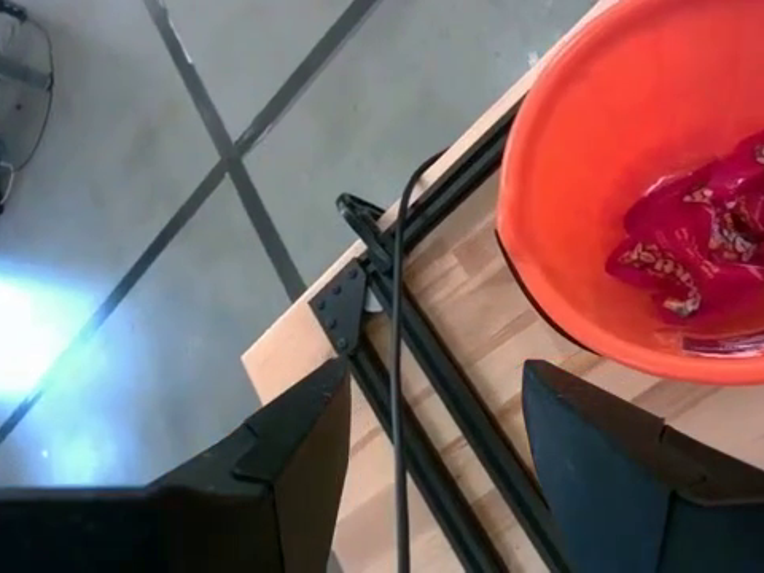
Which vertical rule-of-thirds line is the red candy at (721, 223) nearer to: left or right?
right
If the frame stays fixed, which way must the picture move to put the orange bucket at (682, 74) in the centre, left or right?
left
